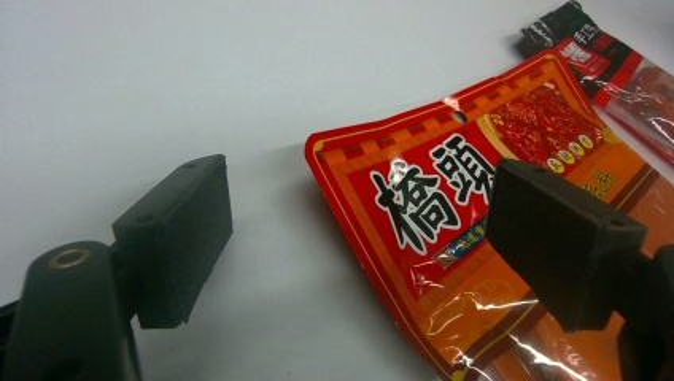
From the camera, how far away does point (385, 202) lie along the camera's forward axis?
0.119 meters

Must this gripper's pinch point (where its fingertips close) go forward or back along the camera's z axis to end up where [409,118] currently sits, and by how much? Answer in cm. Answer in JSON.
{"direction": "forward", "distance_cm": 4.0}

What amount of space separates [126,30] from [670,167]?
0.954 feet

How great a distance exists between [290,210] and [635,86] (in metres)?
0.229

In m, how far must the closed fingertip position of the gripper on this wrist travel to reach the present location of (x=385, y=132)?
0.037

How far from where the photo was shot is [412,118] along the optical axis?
0.487 feet

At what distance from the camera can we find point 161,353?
0.084m

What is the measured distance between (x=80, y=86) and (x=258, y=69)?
61 millimetres

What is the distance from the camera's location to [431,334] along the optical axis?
0.102m

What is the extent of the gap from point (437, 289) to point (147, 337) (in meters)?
0.083

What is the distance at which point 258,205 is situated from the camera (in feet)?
0.366

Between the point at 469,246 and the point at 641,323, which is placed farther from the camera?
the point at 469,246

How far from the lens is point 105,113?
110 mm

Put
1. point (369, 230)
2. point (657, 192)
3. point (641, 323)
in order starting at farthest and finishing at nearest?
point (657, 192), point (369, 230), point (641, 323)

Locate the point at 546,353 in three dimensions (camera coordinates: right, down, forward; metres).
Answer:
(0.063, 0.049, 0.102)

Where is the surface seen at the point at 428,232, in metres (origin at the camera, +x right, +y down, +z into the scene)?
(0.032, 0.015, 0.121)

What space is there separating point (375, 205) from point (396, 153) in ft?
0.092

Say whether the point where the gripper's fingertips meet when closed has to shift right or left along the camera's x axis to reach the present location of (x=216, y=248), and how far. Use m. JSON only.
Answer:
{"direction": "left", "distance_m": 0.037}

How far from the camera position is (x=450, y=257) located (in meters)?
0.117

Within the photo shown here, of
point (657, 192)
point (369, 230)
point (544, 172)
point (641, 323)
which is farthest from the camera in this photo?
point (657, 192)

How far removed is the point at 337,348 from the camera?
98 mm

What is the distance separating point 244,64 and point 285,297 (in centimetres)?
9.4

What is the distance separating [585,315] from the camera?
7.2 centimetres

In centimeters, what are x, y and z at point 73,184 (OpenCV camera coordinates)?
(-7.4, -0.2, 9.6)

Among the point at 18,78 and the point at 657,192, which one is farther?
the point at 657,192

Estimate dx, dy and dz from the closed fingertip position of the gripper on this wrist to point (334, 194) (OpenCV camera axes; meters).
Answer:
(-0.005, 0.006, 0.001)

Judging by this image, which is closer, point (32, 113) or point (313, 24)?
point (32, 113)
